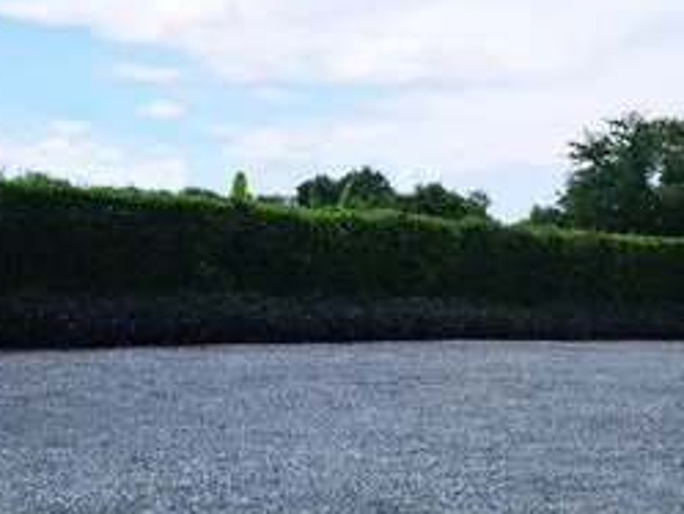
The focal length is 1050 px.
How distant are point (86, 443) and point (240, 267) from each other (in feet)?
27.0

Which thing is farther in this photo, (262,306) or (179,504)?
(262,306)

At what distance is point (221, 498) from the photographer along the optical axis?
5601mm

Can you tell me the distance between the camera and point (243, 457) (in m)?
6.59

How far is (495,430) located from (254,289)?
747 centimetres

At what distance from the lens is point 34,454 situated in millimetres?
6377

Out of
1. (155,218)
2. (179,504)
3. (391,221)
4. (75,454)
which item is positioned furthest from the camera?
(391,221)

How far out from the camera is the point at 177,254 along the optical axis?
14.2 metres

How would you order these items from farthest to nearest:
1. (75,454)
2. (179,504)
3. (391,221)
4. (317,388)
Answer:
1. (391,221)
2. (317,388)
3. (75,454)
4. (179,504)

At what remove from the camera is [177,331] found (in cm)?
1344

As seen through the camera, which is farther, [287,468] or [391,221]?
[391,221]

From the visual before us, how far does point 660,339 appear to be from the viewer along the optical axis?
20.5m

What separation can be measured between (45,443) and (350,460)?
6.33 ft

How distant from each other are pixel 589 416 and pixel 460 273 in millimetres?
9124

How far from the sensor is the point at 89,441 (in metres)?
6.88

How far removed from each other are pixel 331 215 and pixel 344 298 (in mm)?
1262

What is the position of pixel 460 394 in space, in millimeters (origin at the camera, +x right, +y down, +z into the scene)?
(1066, 1231, 9771)

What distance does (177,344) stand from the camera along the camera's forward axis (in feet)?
44.0

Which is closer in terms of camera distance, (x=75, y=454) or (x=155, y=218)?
(x=75, y=454)

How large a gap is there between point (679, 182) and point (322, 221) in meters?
25.7

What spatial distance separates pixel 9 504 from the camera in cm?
529

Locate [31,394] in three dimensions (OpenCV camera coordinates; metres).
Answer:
(-2.55, 1.11, 8.64)

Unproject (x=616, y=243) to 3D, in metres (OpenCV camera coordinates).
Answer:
(5.32, -0.30, 20.63)
